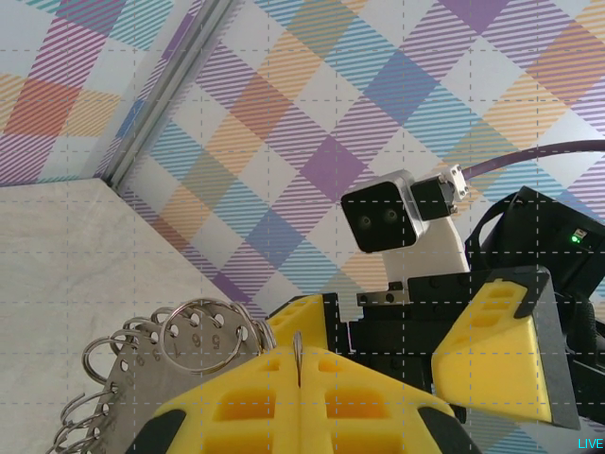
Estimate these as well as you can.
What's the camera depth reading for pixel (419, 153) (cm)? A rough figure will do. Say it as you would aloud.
Sixty-three centimetres.
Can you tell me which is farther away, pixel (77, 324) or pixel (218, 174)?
Pixel (218, 174).
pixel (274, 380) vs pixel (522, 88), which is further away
Pixel (522, 88).
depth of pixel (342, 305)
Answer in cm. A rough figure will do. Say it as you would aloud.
Seventy-two centimetres.
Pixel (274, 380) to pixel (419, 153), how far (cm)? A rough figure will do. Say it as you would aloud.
Sixty-two centimetres.
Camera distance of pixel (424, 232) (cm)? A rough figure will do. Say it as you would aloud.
Twenty-two centimetres.
